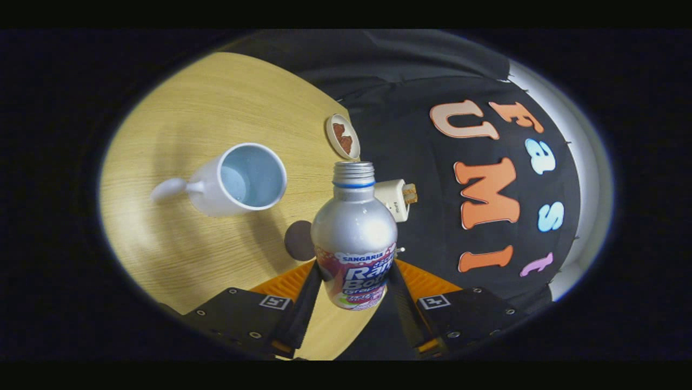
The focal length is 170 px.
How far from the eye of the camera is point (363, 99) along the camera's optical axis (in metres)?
0.79

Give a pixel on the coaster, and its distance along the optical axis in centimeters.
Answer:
[343,136], 61.9 centimeters

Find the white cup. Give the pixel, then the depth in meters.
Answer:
[238,180], 0.203 meters

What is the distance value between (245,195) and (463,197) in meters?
0.78

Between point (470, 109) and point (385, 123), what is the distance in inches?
19.07

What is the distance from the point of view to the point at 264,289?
88mm

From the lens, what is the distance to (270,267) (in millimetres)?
248

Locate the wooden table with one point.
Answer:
(216,108)

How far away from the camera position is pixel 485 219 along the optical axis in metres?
0.61

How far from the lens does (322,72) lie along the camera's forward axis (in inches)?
24.89

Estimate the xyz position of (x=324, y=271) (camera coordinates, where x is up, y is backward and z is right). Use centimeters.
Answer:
(-6.7, -12.5, -2.1)

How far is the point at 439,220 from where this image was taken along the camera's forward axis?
705 millimetres

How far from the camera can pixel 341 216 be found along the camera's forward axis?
0.356 ft

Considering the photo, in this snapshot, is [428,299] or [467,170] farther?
[467,170]

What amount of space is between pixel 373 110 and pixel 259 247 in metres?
0.90

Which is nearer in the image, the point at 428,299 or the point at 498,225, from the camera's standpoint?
the point at 428,299

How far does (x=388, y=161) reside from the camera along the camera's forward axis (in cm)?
80.3

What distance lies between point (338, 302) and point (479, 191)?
30.82 inches

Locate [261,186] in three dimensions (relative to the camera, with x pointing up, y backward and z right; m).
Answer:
(0.017, -0.197, -0.111)

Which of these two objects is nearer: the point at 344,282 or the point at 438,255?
the point at 344,282
